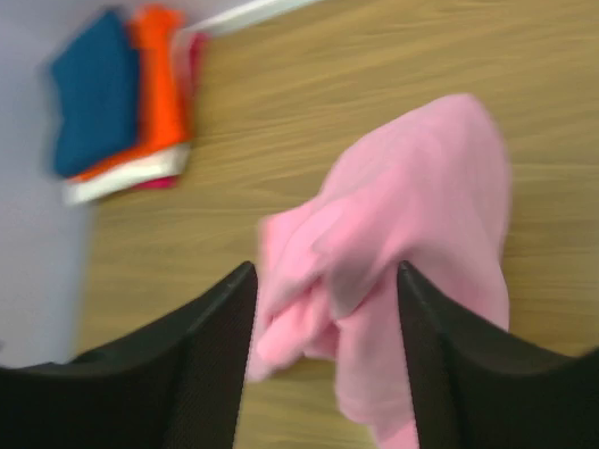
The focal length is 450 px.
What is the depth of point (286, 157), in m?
0.534
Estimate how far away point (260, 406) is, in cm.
49.2
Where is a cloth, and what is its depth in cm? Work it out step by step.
Position in the image: (93, 73)
Endpoints: (93, 22), (96, 163)
Span in the image = sqrt((96 - 93)**2 + (163 - 22)**2) = 141 px
True span ~ 19.9 cm
Depth = focal length * true span / span in the image = 450 * 19.9 / 141 = 63.5 cm
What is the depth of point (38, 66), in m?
0.724
